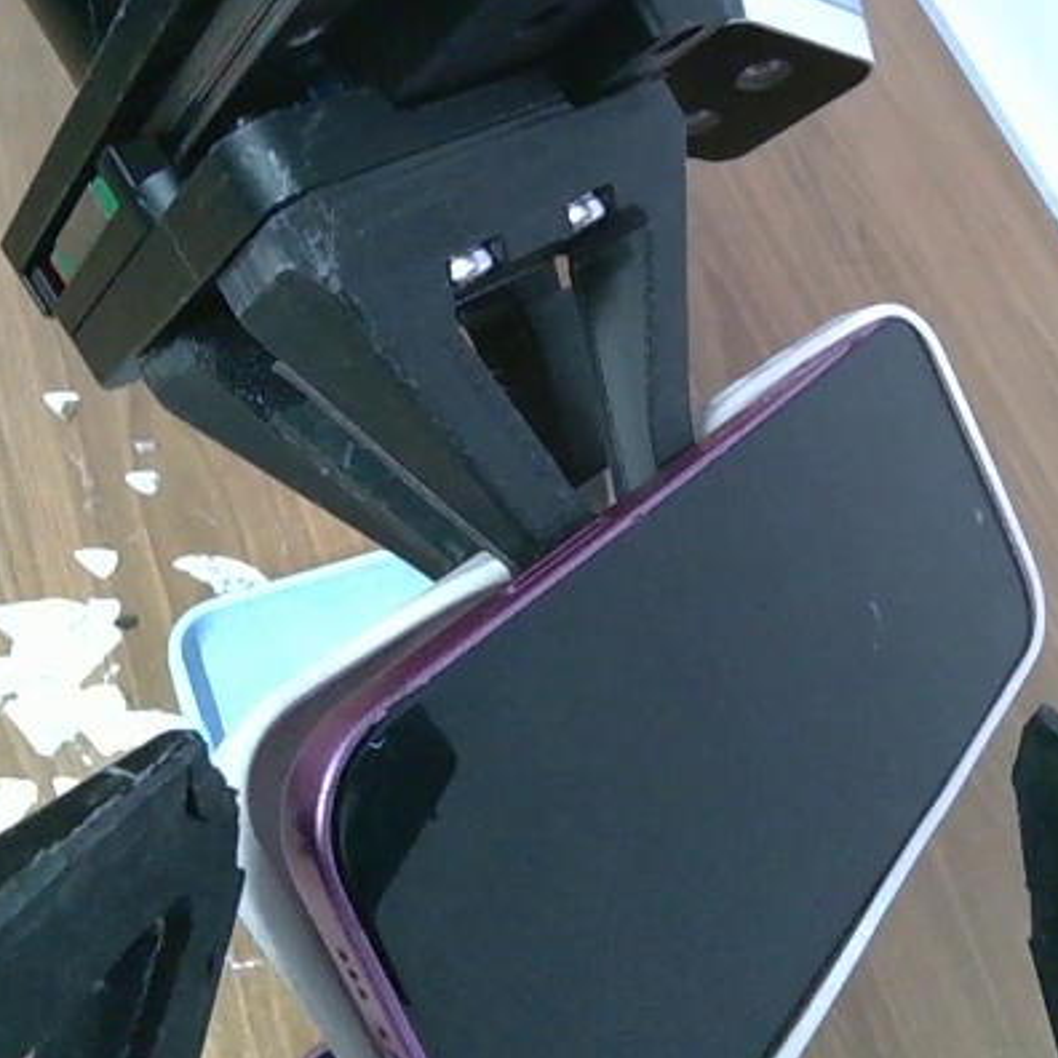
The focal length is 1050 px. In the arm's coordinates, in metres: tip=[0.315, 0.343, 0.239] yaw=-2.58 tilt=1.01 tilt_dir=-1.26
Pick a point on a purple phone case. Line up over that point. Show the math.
Purple phone case: at (311, 794)
Where the gripper would land: (559, 818)
Gap right in the image ≈ -0.027 m
Gap up in the image ≈ -0.001 m
Image right, in the arm's axes = (cos(yaw), sin(yaw)) = (cos(-2.58), sin(-2.58)) = (-0.846, -0.533)
Image up, in the arm's axes = (-sin(yaw), cos(yaw)) = (0.533, -0.846)
Move = gap right · image right + gap up · image up = -0.027 · (-0.846, -0.533) + (-0.001) · (0.533, -0.846) = (0.022, 0.015) m
Target = tip + move = (0.315, 0.343) + (0.022, 0.015) = (0.337, 0.358) m
Length of the move = √(0.022² + 0.015²) = 0.027 m
Lined up to begin with (within 0.02 m)? 0.027 ≥ 0.02, so no
